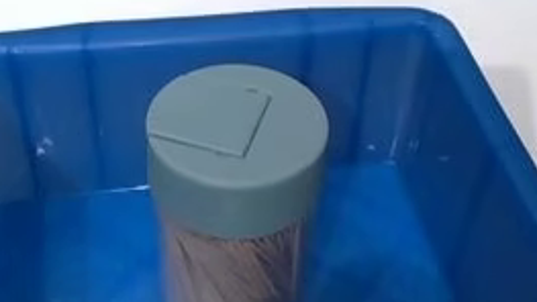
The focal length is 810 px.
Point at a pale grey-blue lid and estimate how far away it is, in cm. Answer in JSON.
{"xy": [233, 131], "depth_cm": 21.0}
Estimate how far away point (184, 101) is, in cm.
21.7
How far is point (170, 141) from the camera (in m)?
0.205
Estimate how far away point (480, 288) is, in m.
0.255
